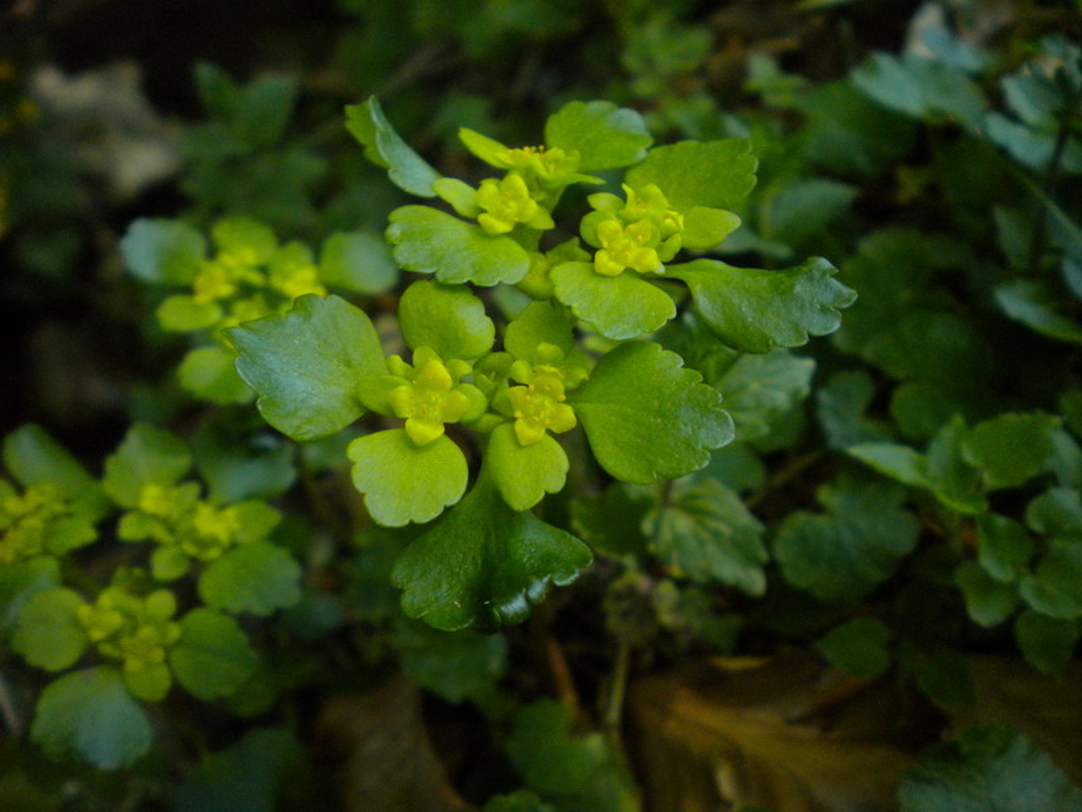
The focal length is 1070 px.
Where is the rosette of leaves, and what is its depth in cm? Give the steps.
Pixel: (610, 229)
Edge pixels: (350, 127), (854, 294)
Apparent size = sqrt((854 - 350)^2 + (294 - 127)^2) = 531 px
Actual size ≈ 2.8 cm
Distance = focal length * actual size / apparent size = 1070 * 2.8 / 531 = 5.6 cm
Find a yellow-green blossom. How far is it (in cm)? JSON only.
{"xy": [432, 394], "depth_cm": 5.5}
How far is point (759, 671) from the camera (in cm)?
7.7
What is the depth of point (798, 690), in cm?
7.5
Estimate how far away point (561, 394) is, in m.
0.055
